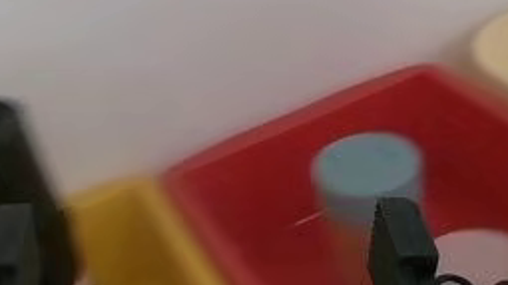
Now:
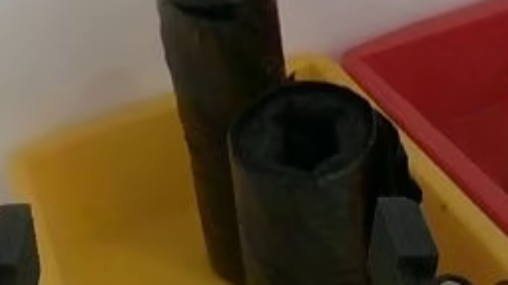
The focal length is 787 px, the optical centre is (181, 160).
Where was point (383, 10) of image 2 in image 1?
[199, 128]
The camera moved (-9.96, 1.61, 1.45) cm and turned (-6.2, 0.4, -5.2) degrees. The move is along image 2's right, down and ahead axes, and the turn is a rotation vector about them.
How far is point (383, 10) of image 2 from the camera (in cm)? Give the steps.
Same point in image 1: (199, 128)
Lens distortion: small
Without the rotation = (199, 128) rotated by (6.2, -0.4, 5.2) degrees = (200, 44)
Shift in x = 200 - 383 = -183 px
Pixels from centre = 200 - 181 = 19 px
Depth = (focal length * move right - pixels from centre * move ahead) / shift = (787 * (-9.96) - 19 * 1.45) / (-183) = (-7838.52 - 27.55) / (-183) = -7866.07 / (-183) = 43.0 cm
